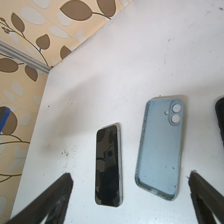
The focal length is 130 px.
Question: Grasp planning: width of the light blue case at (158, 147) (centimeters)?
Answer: about 8 centimeters

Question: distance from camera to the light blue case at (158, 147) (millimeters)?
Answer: about 223 millimeters

